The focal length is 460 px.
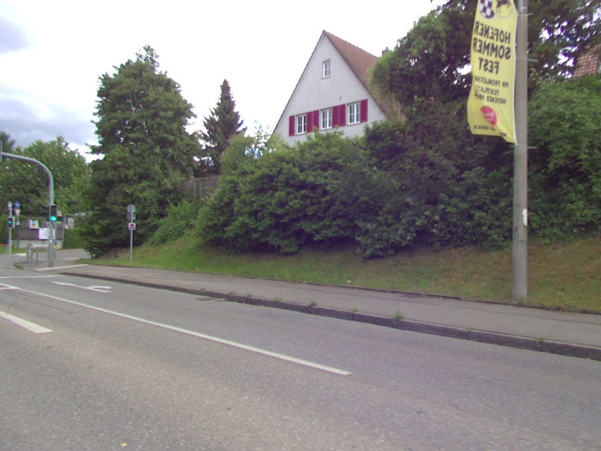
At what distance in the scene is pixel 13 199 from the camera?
166ft

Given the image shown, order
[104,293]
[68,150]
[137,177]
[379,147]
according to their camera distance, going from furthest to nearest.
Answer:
1. [68,150]
2. [137,177]
3. [379,147]
4. [104,293]

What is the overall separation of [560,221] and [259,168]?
390 inches

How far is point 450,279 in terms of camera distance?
1101 cm

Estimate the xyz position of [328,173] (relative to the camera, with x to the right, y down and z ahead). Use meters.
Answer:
(0.96, -1.71, 15.59)

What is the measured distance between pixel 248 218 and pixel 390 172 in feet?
17.0

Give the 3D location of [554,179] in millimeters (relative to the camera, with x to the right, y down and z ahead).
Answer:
(6747, -1178, 11739)

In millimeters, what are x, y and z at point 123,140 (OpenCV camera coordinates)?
(-10215, -4824, 27880)

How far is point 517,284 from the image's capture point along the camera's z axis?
8987 millimetres

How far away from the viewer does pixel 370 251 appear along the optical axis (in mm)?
13254

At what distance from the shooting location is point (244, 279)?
1540 centimetres

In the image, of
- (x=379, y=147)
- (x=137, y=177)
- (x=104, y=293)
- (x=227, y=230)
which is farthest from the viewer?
(x=137, y=177)

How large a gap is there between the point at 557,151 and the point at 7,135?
235ft

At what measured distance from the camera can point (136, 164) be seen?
88.3 ft

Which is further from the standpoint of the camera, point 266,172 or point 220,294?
point 266,172

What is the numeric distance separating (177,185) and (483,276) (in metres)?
20.1

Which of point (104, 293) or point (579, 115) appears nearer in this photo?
point (579, 115)

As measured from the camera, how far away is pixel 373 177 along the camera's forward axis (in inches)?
552

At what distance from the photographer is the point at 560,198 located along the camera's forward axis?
11433 mm

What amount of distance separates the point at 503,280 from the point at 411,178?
11.8ft

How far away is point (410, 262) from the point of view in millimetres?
12649

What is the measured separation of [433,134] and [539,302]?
686 centimetres

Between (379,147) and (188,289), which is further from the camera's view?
(379,147)
